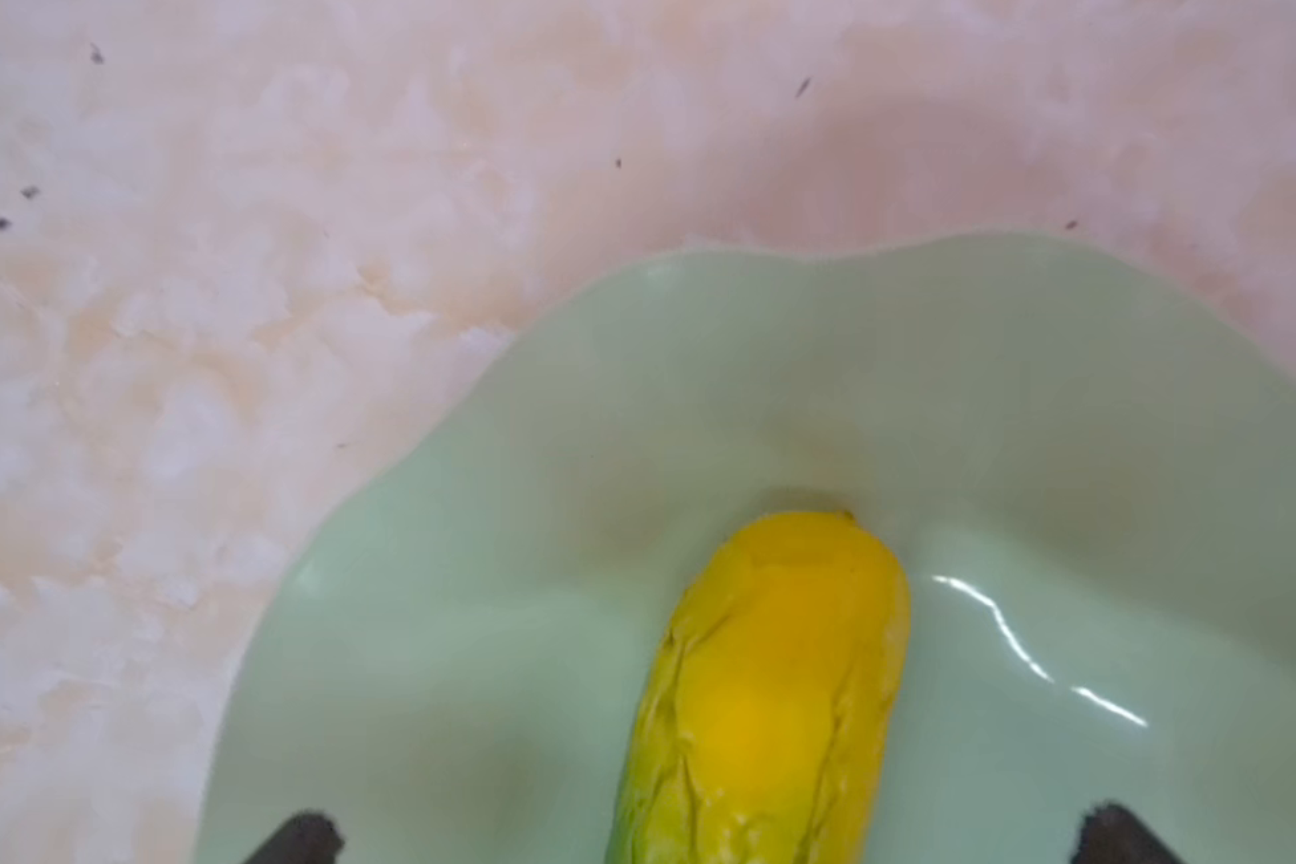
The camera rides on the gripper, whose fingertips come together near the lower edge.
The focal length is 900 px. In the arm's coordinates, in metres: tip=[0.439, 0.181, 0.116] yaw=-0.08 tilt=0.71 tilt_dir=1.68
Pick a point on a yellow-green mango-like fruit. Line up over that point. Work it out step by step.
Yellow-green mango-like fruit: at (754, 745)
Where the gripper would land: (745, 752)
Error right in the image ≈ 0.001 m
Error up in the image ≈ 0.001 m
Image right, in the arm's axes = (cos(yaw), sin(yaw)) = (cos(-0.08), sin(-0.08)) = (0.997, -0.080)
Image up, in the arm's axes = (-sin(yaw), cos(yaw)) = (0.080, 0.997)
Move = error right × image right + error up × image up = 0.001 × (0.997, -0.080) + 0.001 × (0.080, 0.997) = (0.001, 0.001) m
Target = tip + move = (0.439, 0.181) + (0.001, 0.001) = (0.440, 0.182) m
Length of the move = √(0.001² + 0.001²) = 0.001 m
Lined up to begin with (within 0.02 m)? 0.001 < 0.02, so yes
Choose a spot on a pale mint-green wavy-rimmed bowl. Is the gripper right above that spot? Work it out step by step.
Pale mint-green wavy-rimmed bowl: at (1232, 624)
Where the gripper would land: (745, 752)
Error right in the image ≈ 0.082 m
Error up in the image ≈ 0.019 m
Image right, in the arm's axes = (cos(yaw), sin(yaw)) = (cos(-0.08), sin(-0.08)) = (0.997, -0.080)
Image up, in the arm's axes = (-sin(yaw), cos(yaw)) = (0.080, 0.997)
Move = error right × image right + error up × image up = 0.082 × (0.997, -0.080) + 0.019 × (0.080, 0.997) = (0.083, 0.012) m
Target = tip + move = (0.439, 0.181) + (0.083, 0.012) = (0.522, 0.193) m
Length of the move = √(0.083² + 0.012²) = 0.084 m
Lined up (within 0.02 m)? 0.084 ≥ 0.02, so no
